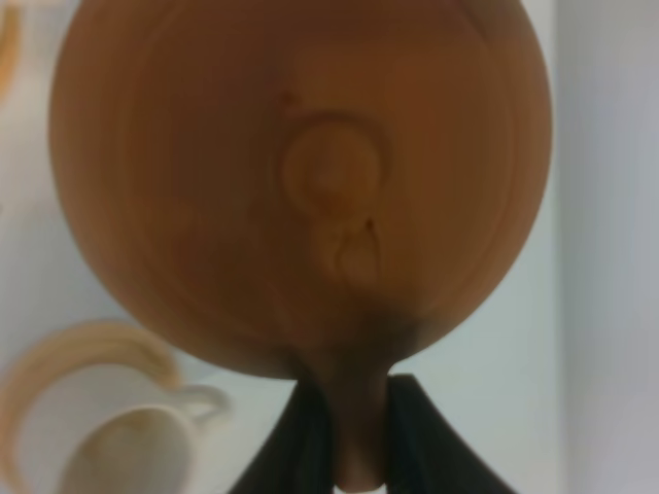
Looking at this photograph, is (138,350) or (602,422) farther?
(602,422)

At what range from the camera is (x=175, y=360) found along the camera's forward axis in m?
0.277

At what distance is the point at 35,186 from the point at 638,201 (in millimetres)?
418

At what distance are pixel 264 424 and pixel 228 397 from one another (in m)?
0.032

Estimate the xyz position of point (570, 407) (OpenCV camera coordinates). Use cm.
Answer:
(21.9, 14.0, 56.4)

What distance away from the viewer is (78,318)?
0.813ft

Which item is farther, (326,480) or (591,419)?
(591,419)

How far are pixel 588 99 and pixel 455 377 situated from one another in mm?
226

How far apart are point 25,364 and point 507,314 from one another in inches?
13.52

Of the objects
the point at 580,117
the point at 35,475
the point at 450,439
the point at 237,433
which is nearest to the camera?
the point at 450,439

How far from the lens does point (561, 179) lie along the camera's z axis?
0.484 metres

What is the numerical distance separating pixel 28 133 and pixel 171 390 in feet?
0.391

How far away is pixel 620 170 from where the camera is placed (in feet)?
1.547

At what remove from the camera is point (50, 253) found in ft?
0.782

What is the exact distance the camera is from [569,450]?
57.9cm

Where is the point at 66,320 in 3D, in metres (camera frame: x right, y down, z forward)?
(-0.102, 0.027, 0.245)

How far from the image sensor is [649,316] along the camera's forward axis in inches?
19.35

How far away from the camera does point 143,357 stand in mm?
264

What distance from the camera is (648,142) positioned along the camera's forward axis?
0.452 metres

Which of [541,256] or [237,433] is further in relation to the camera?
[541,256]

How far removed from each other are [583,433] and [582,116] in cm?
28.5

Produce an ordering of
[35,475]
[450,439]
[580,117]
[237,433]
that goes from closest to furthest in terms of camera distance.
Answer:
[450,439]
[35,475]
[237,433]
[580,117]

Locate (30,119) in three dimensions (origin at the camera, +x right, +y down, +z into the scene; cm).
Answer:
(-10.6, -4.7, 22.3)
